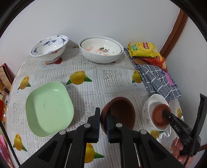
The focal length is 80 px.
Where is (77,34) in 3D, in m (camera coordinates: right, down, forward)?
(-0.129, -0.287, 0.321)

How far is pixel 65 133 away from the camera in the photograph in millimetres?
63

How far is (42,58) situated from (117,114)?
11.92 inches

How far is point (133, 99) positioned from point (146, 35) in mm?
444

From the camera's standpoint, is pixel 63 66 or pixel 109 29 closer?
pixel 63 66

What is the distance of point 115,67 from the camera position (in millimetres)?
318

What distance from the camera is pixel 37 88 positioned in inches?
6.98

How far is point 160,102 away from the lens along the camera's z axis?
22.7cm

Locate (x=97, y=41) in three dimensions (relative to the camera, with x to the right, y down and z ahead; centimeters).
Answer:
(-2.5, -25.3, 35.6)

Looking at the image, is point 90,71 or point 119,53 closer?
point 90,71

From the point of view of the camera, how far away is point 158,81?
0.841ft

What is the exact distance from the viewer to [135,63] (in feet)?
1.220

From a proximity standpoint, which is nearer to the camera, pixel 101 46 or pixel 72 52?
pixel 72 52

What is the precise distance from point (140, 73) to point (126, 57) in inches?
5.21

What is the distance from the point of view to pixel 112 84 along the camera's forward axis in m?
0.283

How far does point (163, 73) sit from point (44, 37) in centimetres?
66.6

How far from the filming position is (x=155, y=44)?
432mm
